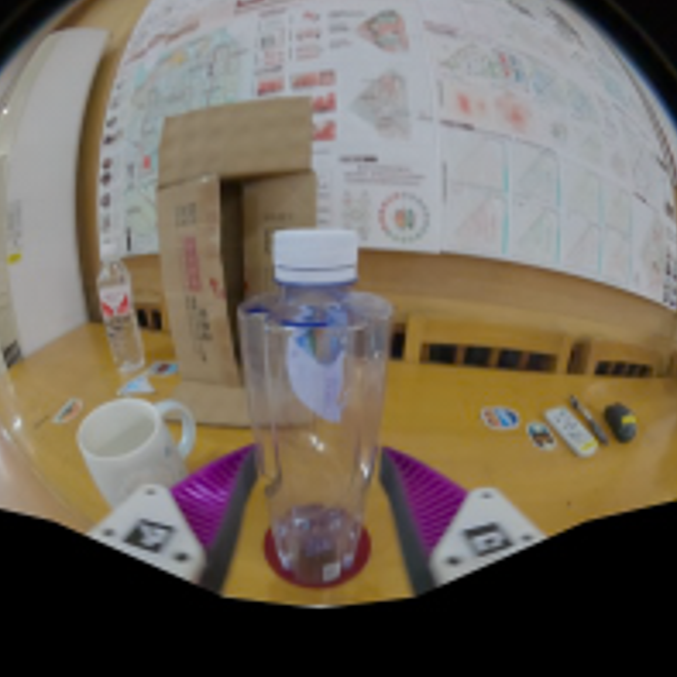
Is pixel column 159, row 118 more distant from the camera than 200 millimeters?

yes

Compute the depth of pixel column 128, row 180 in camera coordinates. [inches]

20.8 inches

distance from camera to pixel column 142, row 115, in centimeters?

45.4 centimeters

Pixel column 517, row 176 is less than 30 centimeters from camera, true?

no

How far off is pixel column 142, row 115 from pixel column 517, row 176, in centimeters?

84.6 centimeters

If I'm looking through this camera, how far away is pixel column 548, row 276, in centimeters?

46.6 centimeters

